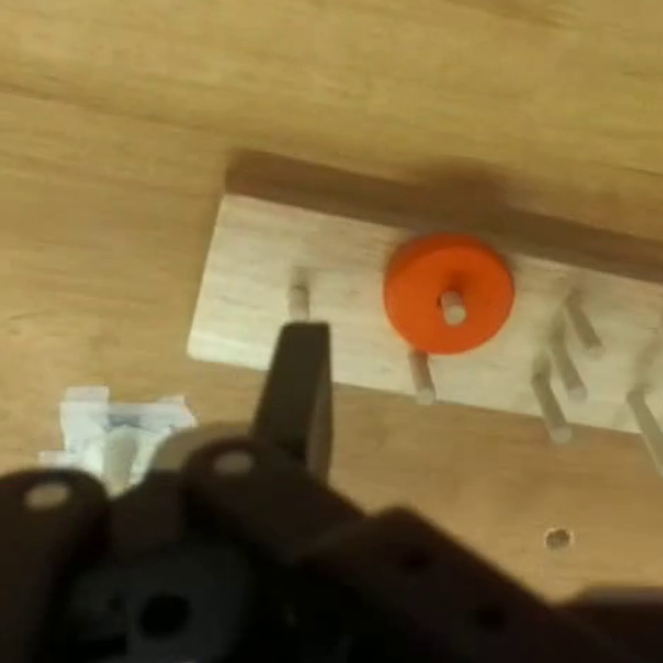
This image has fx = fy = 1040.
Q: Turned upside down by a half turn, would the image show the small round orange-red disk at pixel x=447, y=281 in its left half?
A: yes
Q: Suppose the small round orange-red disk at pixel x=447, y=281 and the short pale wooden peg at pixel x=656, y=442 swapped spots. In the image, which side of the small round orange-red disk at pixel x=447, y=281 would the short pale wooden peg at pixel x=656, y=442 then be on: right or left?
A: left
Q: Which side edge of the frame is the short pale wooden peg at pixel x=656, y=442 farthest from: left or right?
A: left
